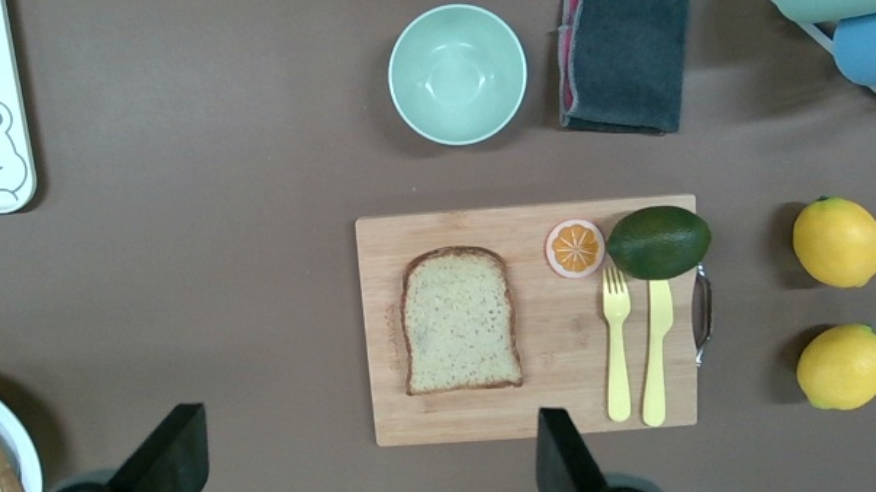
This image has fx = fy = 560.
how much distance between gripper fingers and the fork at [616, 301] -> About 43.2 cm
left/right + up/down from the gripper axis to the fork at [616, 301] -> Right by 21.0 cm and down by 6.5 cm
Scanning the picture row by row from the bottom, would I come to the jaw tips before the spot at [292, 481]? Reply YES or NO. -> NO
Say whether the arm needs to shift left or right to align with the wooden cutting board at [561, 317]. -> Right
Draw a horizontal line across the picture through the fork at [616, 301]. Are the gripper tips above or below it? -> Below
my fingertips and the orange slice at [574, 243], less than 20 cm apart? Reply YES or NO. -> NO
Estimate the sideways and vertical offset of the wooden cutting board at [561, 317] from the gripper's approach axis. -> Right by 16.0 cm and down by 8.4 cm
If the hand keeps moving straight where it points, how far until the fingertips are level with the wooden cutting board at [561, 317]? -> About 38.4 cm
